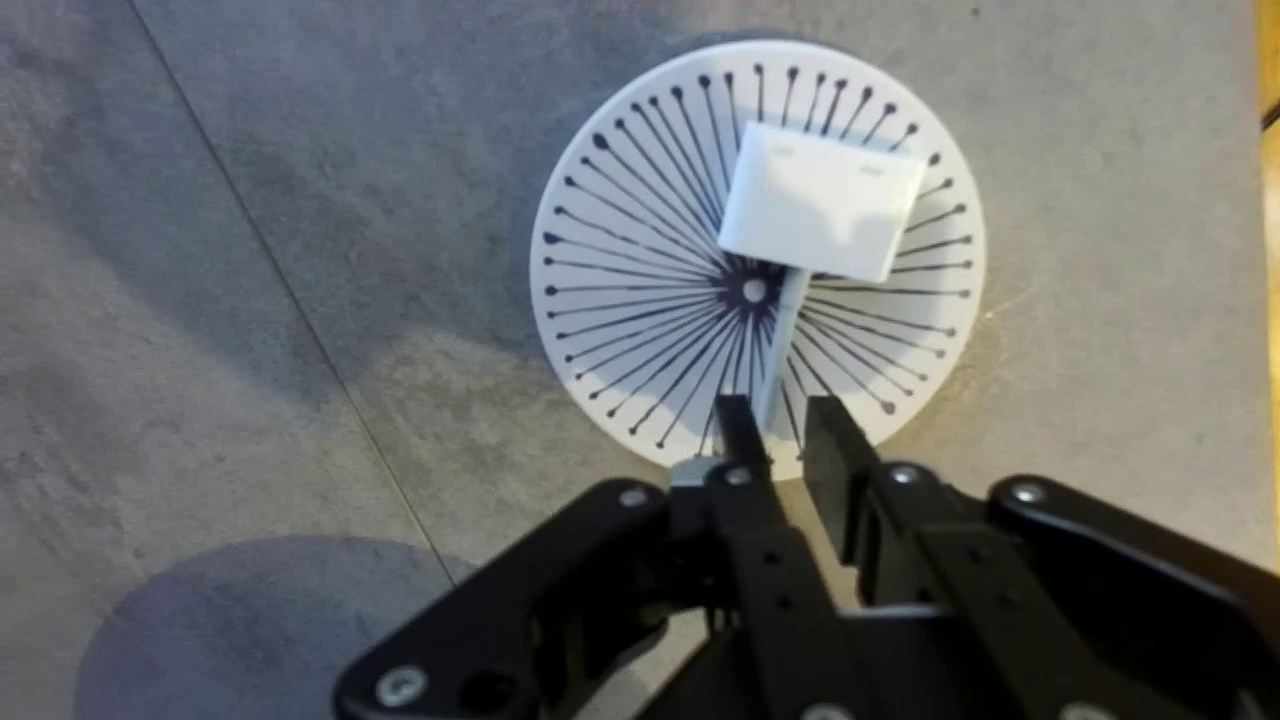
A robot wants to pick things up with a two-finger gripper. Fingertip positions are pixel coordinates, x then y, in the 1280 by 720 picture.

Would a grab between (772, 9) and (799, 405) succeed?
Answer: Yes

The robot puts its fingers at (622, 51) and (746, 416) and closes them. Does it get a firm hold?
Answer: Yes

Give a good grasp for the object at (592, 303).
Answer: [[712, 21], [776, 408]]

